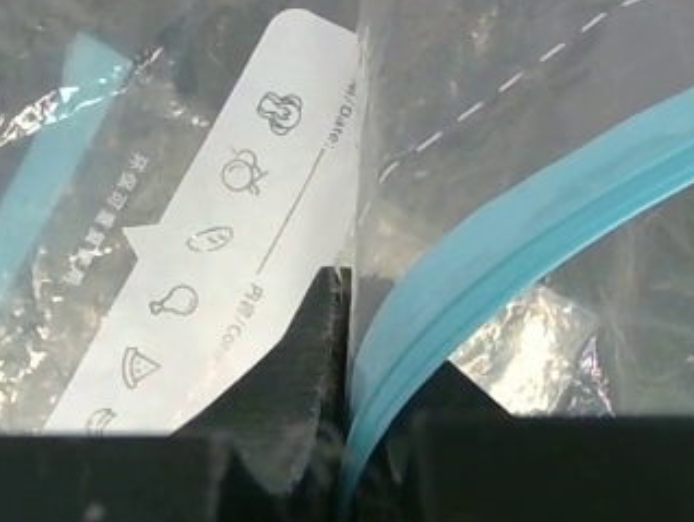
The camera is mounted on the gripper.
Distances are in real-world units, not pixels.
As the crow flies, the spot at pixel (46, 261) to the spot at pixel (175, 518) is 8.9 inches.
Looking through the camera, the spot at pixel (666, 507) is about 1.3 inches away.
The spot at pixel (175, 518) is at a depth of 1.3 inches.
